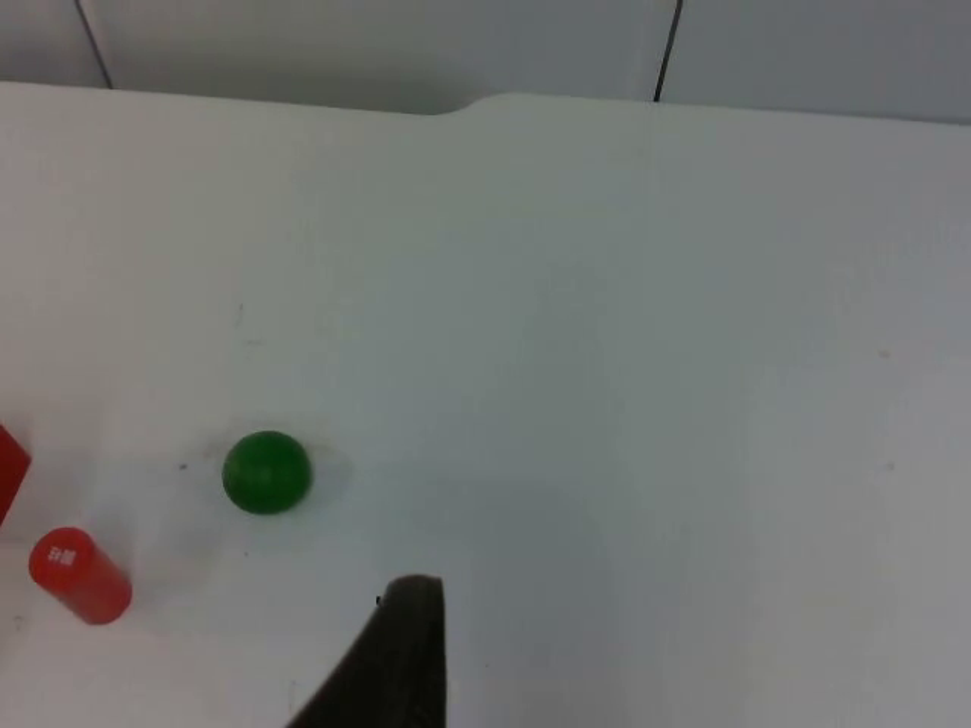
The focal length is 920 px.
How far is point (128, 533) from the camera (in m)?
0.48
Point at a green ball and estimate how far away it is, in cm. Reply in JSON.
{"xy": [266, 472], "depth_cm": 46.3}
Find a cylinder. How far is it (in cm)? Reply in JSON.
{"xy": [81, 574], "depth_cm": 41.0}
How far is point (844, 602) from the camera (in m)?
0.47
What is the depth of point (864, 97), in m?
0.64
